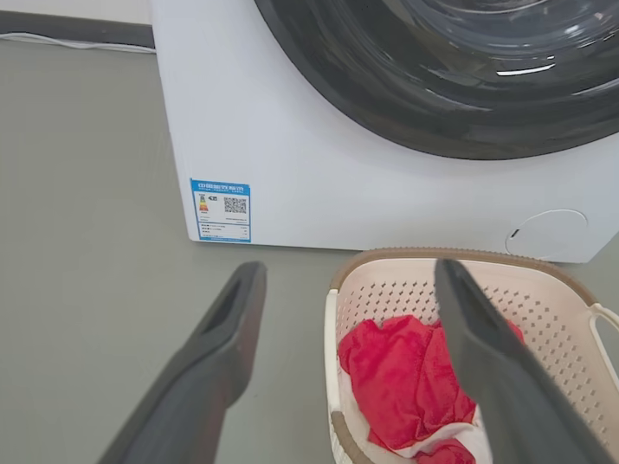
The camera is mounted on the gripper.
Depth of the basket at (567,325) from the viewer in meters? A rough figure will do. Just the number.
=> 0.45
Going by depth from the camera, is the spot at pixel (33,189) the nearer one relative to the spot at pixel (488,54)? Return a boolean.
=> False
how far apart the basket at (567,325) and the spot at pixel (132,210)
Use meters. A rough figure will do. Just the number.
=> 0.60
